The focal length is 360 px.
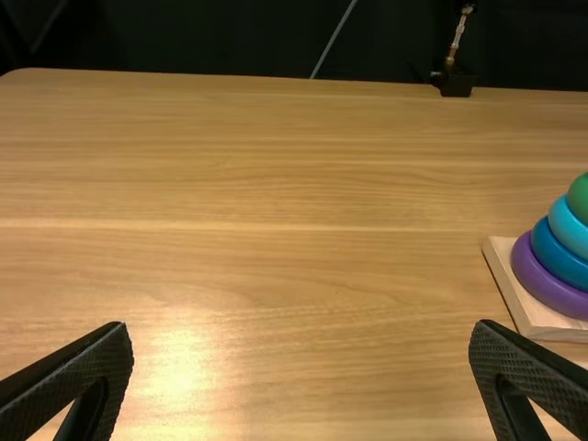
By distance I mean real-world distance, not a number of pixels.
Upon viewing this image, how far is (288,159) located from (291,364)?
23.5 centimetres

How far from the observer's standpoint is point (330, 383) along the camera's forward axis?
0.214 metres

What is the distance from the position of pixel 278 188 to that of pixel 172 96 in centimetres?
25.8

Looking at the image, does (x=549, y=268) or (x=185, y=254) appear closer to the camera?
(x=549, y=268)

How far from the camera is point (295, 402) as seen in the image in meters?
0.205

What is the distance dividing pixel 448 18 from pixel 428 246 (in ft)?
1.555

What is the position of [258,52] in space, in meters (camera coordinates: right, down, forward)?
(-0.064, -0.278, 0.599)

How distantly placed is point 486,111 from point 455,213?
269mm

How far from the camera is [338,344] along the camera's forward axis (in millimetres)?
234

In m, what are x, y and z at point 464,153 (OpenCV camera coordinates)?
(0.200, -0.078, 0.427)

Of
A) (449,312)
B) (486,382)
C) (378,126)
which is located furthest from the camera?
(378,126)

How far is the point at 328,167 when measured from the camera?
1.277ft

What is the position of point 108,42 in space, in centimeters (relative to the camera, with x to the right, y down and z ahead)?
(-30.6, -28.6, 57.8)

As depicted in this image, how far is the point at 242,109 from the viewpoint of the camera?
0.482m

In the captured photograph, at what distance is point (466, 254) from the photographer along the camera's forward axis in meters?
0.302

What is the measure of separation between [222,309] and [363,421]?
113mm

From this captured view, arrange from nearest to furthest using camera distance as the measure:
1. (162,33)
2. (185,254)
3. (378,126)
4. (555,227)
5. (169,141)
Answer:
(555,227), (185,254), (169,141), (378,126), (162,33)

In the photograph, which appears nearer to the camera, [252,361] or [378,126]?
[252,361]

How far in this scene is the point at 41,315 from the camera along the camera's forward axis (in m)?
0.237

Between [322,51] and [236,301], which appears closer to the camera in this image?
[236,301]

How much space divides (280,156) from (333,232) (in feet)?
0.424

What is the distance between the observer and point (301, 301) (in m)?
0.257

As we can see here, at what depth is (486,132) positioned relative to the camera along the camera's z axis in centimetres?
47.3
